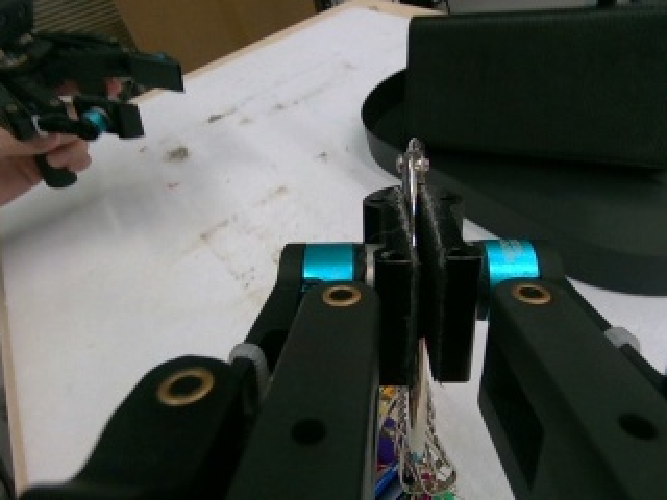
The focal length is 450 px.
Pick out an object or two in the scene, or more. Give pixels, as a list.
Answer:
- ring (411, 165)

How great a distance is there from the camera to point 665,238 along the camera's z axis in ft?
0.772

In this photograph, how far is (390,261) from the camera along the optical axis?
0.086 m

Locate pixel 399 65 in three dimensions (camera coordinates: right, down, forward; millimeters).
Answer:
(71, -199, 482)

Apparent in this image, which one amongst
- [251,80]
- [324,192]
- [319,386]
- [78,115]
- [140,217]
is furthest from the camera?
[251,80]

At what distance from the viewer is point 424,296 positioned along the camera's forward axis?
0.307 ft

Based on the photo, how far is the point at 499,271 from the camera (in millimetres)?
85

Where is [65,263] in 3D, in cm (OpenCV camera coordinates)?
(-20.6, 1.0, 36.8)

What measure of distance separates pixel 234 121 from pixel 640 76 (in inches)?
14.21

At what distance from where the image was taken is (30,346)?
30.9cm

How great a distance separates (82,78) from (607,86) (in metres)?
0.367

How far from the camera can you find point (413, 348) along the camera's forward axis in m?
0.090

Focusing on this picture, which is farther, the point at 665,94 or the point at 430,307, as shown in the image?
the point at 665,94

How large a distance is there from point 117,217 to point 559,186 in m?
0.349

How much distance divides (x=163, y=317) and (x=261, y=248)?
2.99 inches

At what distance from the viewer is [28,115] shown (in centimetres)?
29.3

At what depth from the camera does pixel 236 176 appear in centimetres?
39.8

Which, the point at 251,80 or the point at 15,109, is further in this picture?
the point at 251,80
